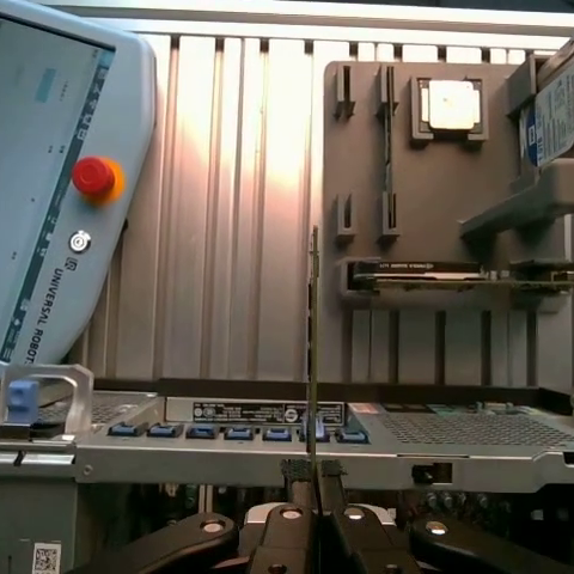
Along the camera's viewing axis, the red button is 345 mm out.
The estimated width of the red button is 30 mm.
